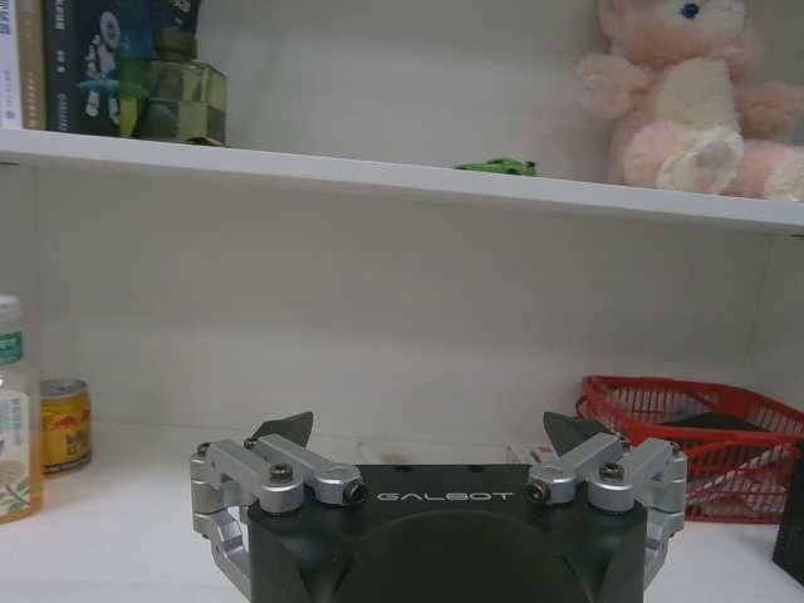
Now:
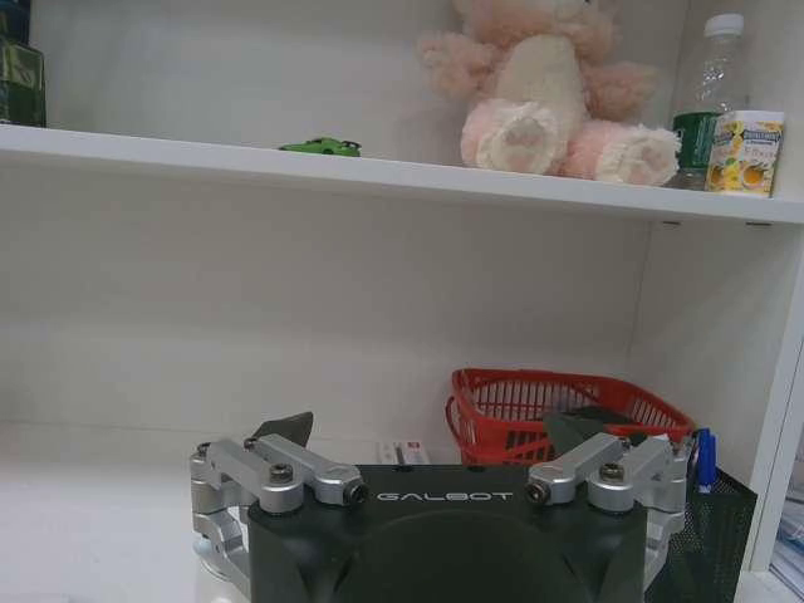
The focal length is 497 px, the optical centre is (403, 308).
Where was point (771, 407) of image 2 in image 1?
out of view
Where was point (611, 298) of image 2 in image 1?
[730, 308]
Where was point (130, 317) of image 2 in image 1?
[272, 325]
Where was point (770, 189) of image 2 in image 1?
out of view
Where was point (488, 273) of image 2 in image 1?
[614, 284]
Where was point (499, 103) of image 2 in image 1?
[673, 126]
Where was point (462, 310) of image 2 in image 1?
[589, 320]
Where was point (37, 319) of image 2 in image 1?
[184, 327]
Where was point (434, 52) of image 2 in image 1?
[596, 75]
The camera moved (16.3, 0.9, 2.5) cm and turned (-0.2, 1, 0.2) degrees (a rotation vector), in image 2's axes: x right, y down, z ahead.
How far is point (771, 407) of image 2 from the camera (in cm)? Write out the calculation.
In image 1: out of view, so can't triangulate
Depth by eye ≈ 44.3 cm
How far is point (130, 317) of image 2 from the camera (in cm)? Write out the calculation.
In image 1: (272, 325)
Lens distortion: small
With the camera's turn undone = (272, 325) rotated by (0.2, -1, -0.2) degrees = (263, 324)
Shift in x = 263 - 130 = 133 px
Pixels from centre = 263 - 403 = -140 px
Depth = (focal length × move right - pixels from centre × move ahead) / shift = (497 × 16.3 - (-140) × 2.5) / 133 = (8101.1 - (-350)) / 133 = 8451.1 / 133 = 63.5 cm
